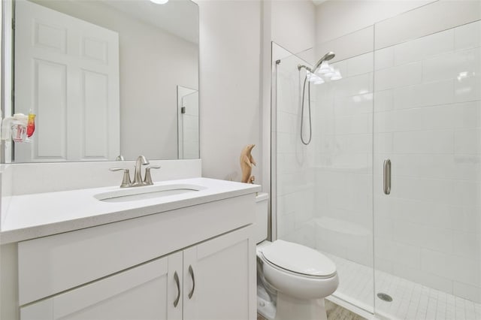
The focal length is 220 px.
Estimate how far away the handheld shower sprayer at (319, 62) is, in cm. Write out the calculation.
Endpoints: (298, 69), (335, 54)
Actual size ≈ 35.6 cm
Size in the image = √((335 − 298)² + (69 − 54)²) = 40 px
Distance from the camera = focal length × actual size / size in the image = 220 × 35.6 / 40 = 195.8 cm
